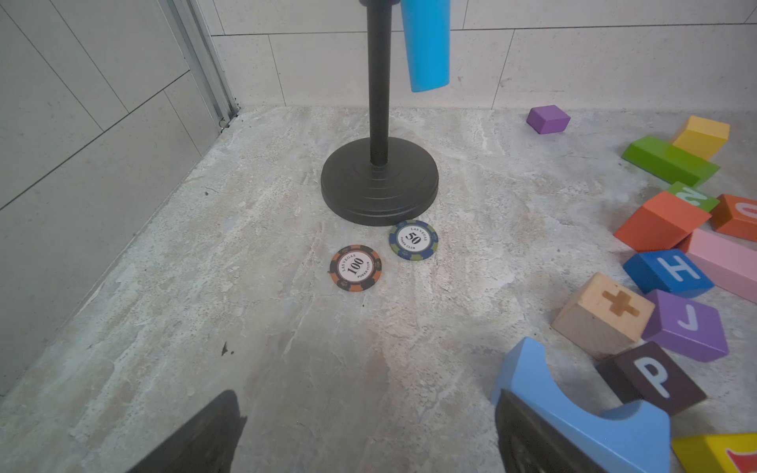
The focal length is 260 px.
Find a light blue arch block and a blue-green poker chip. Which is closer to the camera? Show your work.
Light blue arch block: at (624, 437), depth ~ 10.8 cm
Blue-green poker chip: at (414, 239), depth ~ 21.2 cm
Depths: 10.8 < 21.2
Answer: light blue arch block
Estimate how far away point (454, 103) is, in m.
0.35
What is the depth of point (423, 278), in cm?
19.2
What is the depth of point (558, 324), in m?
0.16
